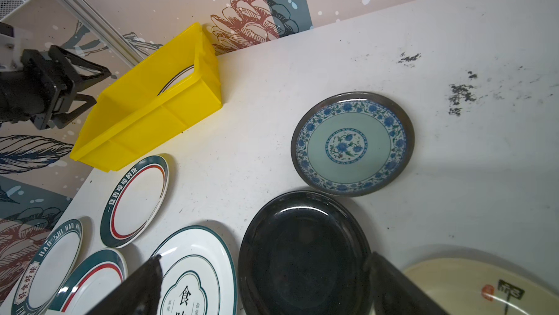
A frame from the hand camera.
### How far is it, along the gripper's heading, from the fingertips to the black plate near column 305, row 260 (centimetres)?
approx. 9.6 cm

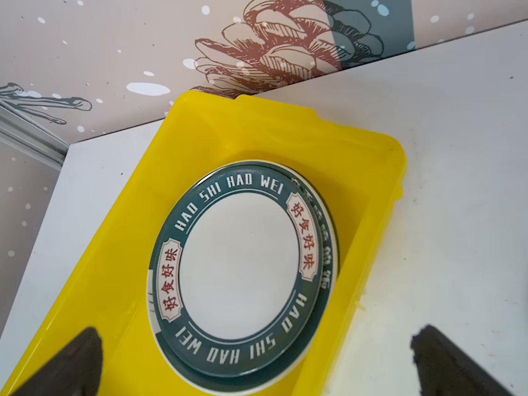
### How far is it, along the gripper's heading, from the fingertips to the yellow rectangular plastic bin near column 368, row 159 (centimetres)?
approx. 15.4 cm

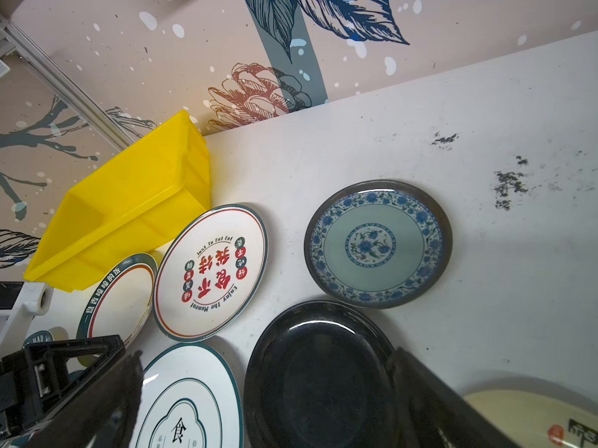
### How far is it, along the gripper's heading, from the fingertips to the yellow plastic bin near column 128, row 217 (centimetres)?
approx. 30.7 cm

